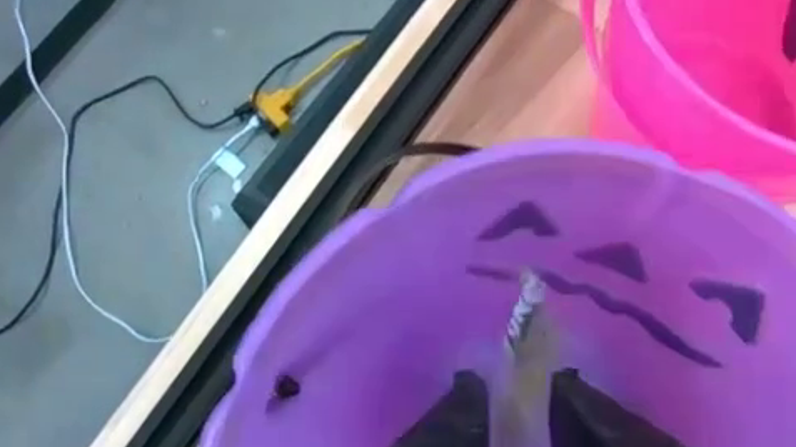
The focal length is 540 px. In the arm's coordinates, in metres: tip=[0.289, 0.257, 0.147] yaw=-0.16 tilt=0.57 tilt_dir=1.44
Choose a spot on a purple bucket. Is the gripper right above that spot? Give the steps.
Purple bucket: pixel (723, 326)
Going straight down, the gripper lands at: (500, 411)
Offset right in the image ~ 0.073 m
Offset up in the image ~ 0.026 m
Image right, in the arm's axes = (cos(yaw), sin(yaw)) = (cos(-0.16), sin(-0.16)) = (0.987, -0.159)
Image up, in the arm's axes = (-sin(yaw), cos(yaw)) = (0.159, 0.987)
Move = offset right * image right + offset up * image up = 0.073 * (0.987, -0.159) + 0.026 * (0.159, 0.987) = (0.076, 0.014) m
Target = tip + move = (0.289, 0.257) + (0.076, 0.014) = (0.365, 0.271) m
Length of the move = sqrt(0.076**2 + 0.014**2) = 0.077 m
Lined up (within 0.02 m)? 0.077 >= 0.02, so no
